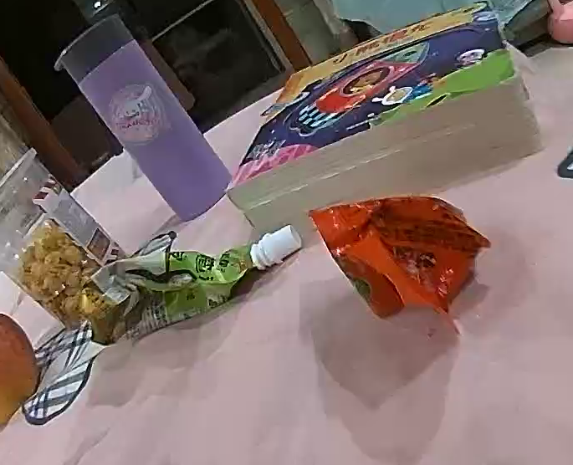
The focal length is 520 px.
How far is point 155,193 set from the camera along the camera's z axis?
24.68 inches

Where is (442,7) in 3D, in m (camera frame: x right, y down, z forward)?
(0.469, -0.770, 1.556)

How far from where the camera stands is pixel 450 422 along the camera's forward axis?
0.150 meters

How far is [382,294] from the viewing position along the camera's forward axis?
20.1 centimetres

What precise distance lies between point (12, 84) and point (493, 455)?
283.7 centimetres

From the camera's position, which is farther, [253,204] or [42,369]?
[42,369]

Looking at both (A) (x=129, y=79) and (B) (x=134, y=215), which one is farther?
(B) (x=134, y=215)

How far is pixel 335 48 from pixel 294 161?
2450mm

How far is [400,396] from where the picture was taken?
6.76 inches

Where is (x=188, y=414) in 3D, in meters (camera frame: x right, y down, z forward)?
(-0.050, 0.085, 0.237)

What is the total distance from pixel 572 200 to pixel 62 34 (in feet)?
11.643

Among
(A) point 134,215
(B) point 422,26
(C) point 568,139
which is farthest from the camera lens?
(A) point 134,215

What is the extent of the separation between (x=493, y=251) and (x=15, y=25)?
3591mm

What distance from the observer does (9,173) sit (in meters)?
0.416

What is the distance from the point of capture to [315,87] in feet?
1.236

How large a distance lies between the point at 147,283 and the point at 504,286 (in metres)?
0.203

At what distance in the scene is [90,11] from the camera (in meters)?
3.041

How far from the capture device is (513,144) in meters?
0.244

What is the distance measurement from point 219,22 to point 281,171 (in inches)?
134.92

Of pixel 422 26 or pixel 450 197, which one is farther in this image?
pixel 422 26

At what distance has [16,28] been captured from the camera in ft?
9.467

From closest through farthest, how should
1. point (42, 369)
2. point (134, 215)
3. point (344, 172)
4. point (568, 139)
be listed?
1. point (568, 139)
2. point (344, 172)
3. point (42, 369)
4. point (134, 215)

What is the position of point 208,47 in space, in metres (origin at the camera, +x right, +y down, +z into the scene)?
(-0.591, -1.311, 3.464)
